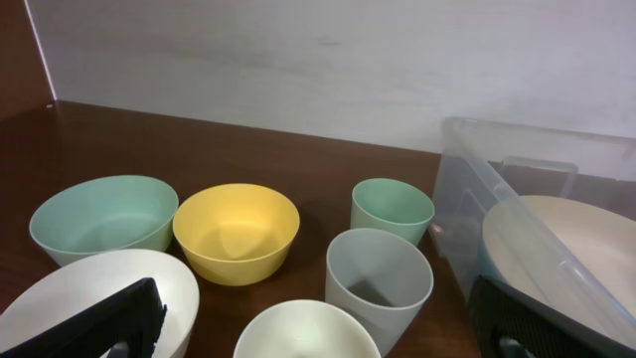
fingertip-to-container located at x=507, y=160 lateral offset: right: 22.8 centimetres
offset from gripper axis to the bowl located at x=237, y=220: left: 9.4 centimetres and down: 13.2 centimetres
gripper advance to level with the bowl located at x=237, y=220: 24.0 centimetres
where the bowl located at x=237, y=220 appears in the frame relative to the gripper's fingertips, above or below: above
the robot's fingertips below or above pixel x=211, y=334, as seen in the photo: above
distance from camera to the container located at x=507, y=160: 38.9 centimetres
